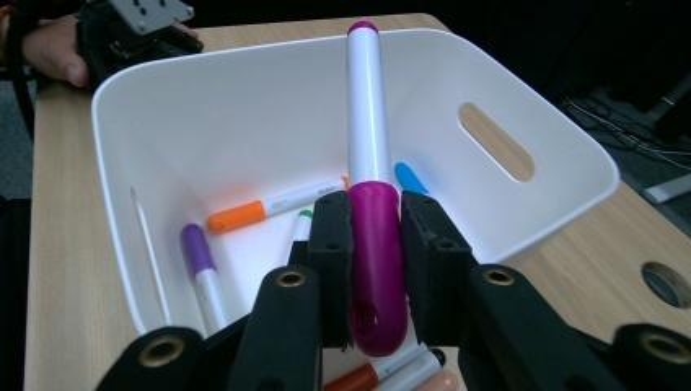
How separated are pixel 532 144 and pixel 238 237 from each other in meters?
0.239

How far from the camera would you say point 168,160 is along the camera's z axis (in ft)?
0.794

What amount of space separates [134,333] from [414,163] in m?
0.274

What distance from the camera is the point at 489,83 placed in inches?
10.46

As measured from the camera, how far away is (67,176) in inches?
12.39

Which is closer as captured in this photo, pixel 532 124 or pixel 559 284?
pixel 532 124

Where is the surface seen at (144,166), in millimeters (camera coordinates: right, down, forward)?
(-125, -18, 219)

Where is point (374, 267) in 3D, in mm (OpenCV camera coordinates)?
(7, 18, 88)

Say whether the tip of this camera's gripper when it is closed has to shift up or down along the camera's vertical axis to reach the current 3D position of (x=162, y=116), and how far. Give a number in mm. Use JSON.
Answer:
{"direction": "up", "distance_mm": 56}

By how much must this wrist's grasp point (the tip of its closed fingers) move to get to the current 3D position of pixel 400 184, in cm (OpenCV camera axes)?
(4.7, -1.7, 24.7)

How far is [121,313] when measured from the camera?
0.824 feet

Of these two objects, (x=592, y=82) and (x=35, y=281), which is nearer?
(x=35, y=281)

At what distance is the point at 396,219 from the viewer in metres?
0.097

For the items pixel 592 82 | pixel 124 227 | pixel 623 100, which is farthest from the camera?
pixel 623 100

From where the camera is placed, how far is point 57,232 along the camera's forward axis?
28.1cm

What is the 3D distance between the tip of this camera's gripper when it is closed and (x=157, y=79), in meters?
0.163

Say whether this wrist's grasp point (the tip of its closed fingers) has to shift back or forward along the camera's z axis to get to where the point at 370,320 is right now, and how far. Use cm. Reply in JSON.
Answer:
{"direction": "back", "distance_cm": 2.8}

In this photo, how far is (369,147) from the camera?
0.366 ft

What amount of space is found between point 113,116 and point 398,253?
17.2 cm

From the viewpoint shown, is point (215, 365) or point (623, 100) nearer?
point (215, 365)

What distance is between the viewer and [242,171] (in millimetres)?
290

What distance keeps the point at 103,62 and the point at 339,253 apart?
1.097ft

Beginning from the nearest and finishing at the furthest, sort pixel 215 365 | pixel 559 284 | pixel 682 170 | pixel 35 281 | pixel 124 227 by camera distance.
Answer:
pixel 215 365
pixel 124 227
pixel 35 281
pixel 559 284
pixel 682 170

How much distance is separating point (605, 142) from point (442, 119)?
5.731 ft

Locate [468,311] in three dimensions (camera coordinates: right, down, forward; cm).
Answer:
(2.4, 2.3, 6.9)

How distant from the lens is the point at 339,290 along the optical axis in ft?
0.237

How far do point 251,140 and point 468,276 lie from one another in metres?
0.231
